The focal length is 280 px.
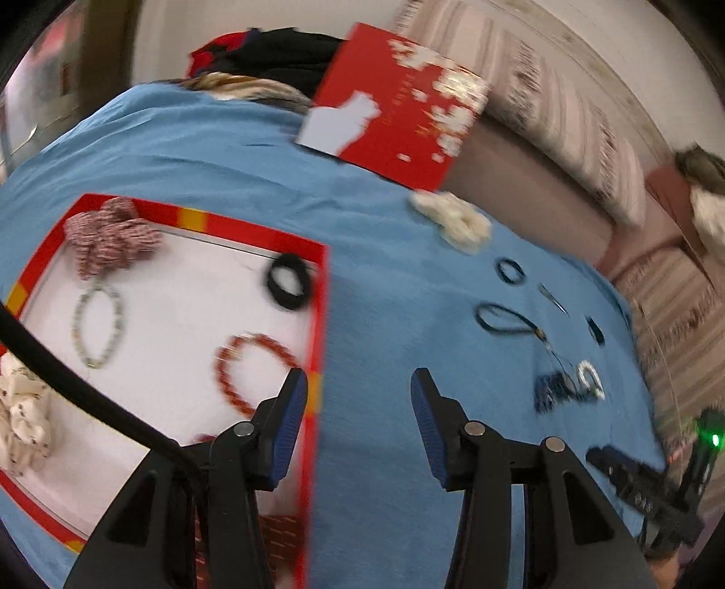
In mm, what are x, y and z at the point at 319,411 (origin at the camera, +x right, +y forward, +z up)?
(-28, 175, -72)

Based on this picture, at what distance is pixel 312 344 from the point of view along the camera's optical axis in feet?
0.605

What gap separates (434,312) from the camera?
26.3 centimetres

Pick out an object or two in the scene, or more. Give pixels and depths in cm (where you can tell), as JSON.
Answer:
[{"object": "black hair tie", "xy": [288, 281]}, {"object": "pale bead bracelet", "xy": [98, 326]}, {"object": "red-rimmed box", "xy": [321, 317], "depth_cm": 18.5}, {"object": "cream scrunchie", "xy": [23, 408]}, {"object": "red bead bracelet", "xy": [254, 372]}, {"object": "pink scrunchie", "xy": [109, 240]}]

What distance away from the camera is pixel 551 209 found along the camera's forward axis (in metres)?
0.488

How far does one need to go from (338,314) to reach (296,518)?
0.156 m

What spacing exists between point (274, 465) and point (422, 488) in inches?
5.92

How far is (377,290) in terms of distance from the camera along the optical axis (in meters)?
0.254

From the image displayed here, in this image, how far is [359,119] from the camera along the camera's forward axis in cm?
35.1

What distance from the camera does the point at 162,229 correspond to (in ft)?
0.642

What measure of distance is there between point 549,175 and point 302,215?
52.0cm

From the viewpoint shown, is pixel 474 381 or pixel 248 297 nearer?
pixel 248 297

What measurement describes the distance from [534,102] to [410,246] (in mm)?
410

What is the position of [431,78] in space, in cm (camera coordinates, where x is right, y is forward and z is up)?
(10.5, 30.8, 33.8)

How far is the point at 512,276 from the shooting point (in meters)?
0.367

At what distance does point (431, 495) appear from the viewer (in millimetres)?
161

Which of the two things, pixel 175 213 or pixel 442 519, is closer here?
pixel 442 519

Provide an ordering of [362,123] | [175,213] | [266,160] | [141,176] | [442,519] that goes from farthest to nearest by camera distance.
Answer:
[362,123] → [266,160] → [141,176] → [175,213] → [442,519]
